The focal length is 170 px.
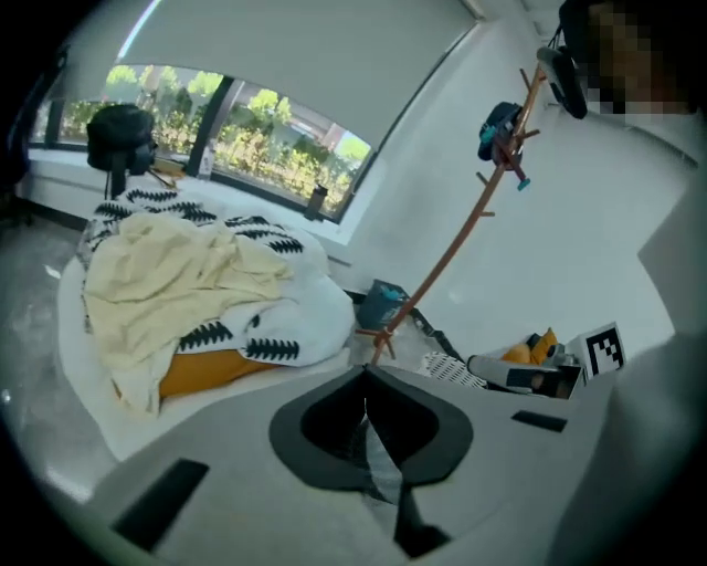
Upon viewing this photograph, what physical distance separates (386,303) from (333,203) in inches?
28.52

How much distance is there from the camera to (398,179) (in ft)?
2.502

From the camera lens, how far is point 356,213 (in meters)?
0.890

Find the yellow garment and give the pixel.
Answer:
(167, 282)

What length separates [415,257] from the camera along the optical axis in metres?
1.102

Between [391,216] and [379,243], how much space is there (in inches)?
6.78

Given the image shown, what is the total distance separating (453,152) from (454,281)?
95.0cm

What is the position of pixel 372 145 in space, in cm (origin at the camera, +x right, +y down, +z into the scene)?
(9.1, -75.6, 76.9)

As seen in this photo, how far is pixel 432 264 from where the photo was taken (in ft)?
3.903

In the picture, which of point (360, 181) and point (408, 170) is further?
point (360, 181)

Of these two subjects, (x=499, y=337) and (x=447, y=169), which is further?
(x=499, y=337)

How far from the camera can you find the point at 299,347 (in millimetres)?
363

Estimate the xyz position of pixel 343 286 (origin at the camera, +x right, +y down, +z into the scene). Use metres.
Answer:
(-0.085, 0.030, 1.057)

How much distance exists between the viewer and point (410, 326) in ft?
4.273

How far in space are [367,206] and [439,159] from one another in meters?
0.498

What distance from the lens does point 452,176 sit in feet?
2.702

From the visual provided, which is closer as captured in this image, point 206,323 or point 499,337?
point 206,323

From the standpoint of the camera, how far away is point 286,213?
0.816 m
